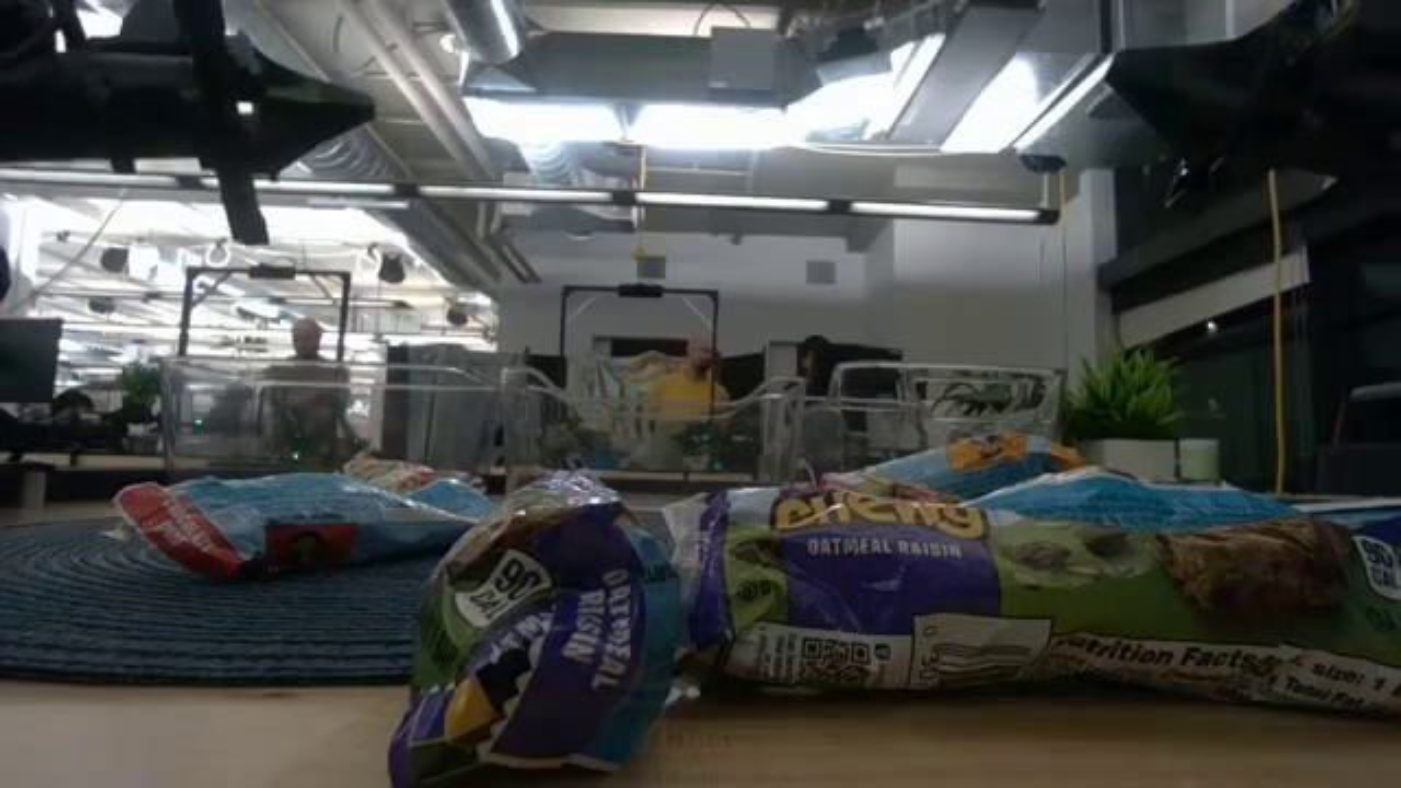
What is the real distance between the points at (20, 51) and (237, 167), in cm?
10.6
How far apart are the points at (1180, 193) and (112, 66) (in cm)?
64.1
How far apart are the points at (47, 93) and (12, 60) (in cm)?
2.2
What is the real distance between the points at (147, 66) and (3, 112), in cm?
7.0
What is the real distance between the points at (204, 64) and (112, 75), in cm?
4.4
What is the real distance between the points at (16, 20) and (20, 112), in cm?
6.3
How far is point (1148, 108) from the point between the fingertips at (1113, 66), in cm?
3.2
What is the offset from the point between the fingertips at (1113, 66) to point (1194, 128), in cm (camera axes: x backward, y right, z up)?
0.5, 4.5, -3.9
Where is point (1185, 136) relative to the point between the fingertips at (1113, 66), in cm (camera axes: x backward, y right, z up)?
0.4, 4.1, -4.3
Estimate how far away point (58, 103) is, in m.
0.376
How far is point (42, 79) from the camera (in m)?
0.372
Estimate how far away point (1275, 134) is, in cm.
41.6
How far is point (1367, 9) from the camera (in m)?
0.317
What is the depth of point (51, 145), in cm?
38.5
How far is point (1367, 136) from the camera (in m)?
0.376
